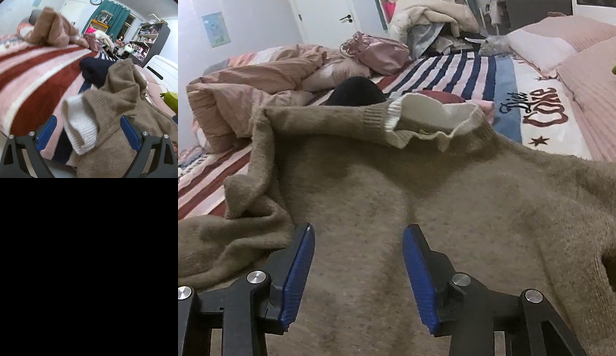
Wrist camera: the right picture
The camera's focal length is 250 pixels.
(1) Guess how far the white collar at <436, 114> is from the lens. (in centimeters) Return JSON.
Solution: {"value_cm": 35.1}
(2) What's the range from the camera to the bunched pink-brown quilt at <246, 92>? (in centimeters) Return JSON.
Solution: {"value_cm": 67.6}
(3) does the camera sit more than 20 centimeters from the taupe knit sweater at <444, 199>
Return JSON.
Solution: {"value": true}
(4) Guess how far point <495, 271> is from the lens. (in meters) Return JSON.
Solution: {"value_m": 0.213}
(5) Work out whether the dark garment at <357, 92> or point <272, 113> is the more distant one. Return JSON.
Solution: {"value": "dark garment at <357, 92>"}
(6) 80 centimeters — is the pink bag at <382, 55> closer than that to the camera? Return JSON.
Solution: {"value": false}
